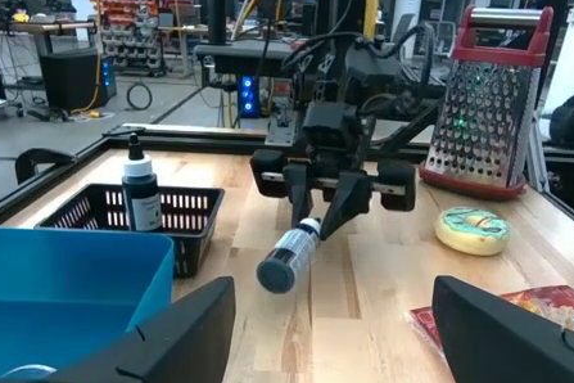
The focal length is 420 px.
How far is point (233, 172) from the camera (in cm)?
66.4
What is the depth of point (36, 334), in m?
0.32
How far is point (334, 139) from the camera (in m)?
0.45
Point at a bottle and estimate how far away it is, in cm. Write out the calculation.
Position in the image: (285, 264)
Endpoints: (277, 241), (306, 265)
Span in pixels = √((306 − 277)² + (265 − 241)²) = 38 px
True span ≈ 3.3 cm
Depth = focal length × true span ÷ span in pixels = 420 × 3.3 ÷ 38 = 36.5 cm
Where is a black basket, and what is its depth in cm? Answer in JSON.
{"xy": [94, 210], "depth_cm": 45.8}
